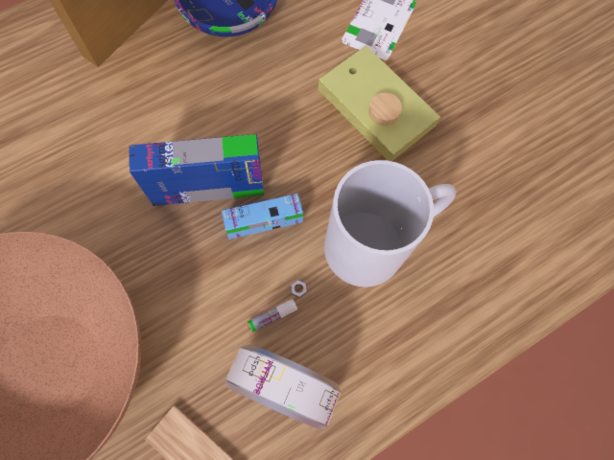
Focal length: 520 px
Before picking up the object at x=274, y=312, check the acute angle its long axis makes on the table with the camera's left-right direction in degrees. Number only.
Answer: 27
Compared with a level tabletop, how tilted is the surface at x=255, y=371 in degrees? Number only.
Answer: 30
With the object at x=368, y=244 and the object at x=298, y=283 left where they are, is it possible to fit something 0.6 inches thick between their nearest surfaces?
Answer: yes
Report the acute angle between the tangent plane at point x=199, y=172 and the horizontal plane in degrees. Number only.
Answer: 90
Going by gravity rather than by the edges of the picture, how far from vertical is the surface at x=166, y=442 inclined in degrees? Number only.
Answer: 90
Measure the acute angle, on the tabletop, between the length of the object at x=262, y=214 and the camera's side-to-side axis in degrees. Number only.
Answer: 14
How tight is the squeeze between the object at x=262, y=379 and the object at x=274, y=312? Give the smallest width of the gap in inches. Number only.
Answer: 0.9
